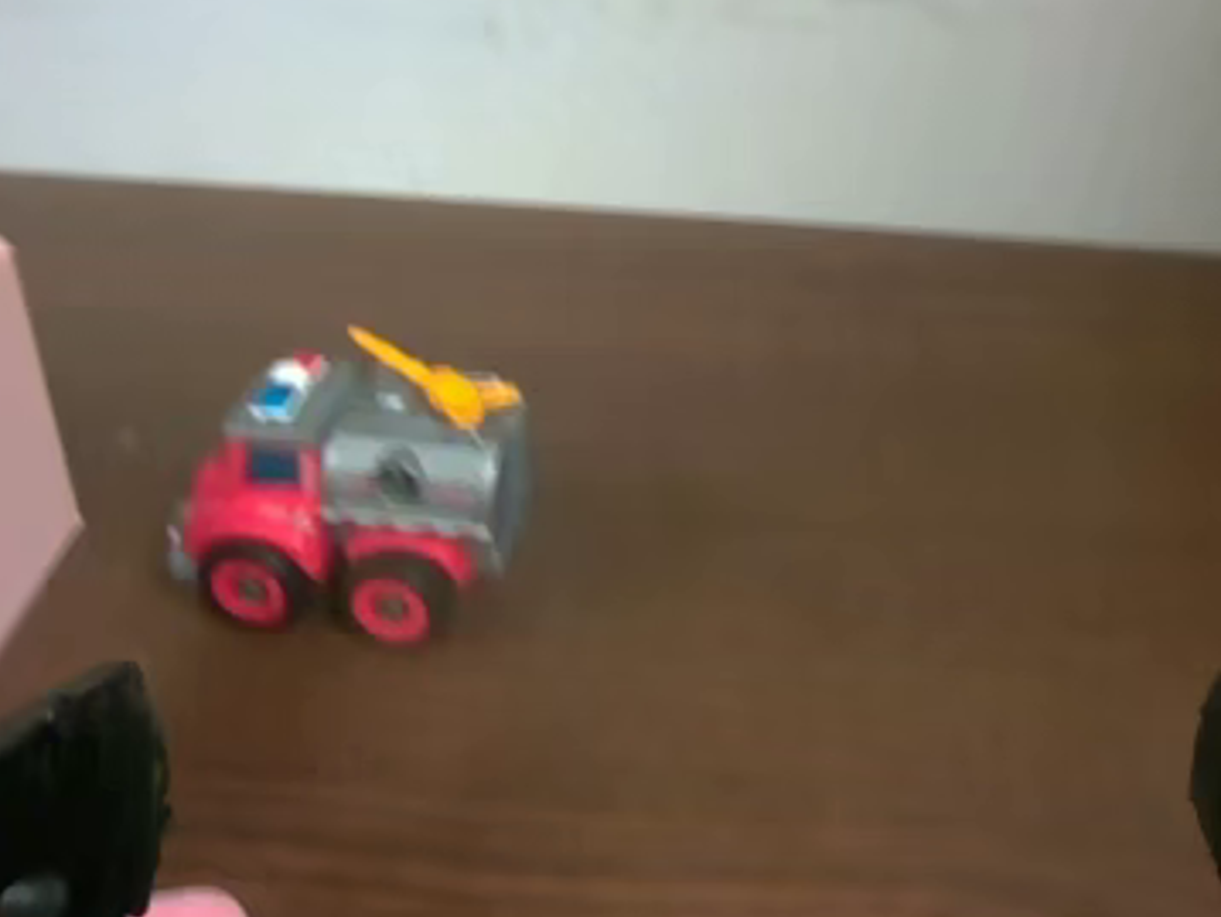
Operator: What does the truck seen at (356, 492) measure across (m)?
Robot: 0.088 m
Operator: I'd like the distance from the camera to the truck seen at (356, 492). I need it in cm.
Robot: 31.1 cm
